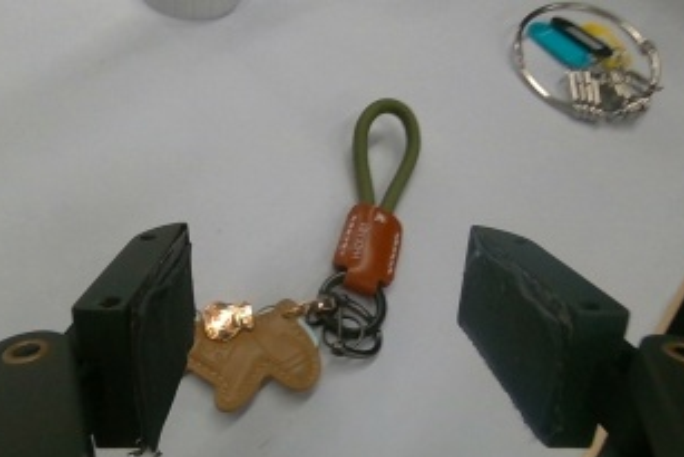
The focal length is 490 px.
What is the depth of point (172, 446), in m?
0.160
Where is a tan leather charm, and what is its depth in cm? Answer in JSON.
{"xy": [270, 351], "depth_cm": 17.5}
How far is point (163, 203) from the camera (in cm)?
20.4
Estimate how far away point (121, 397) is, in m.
0.078
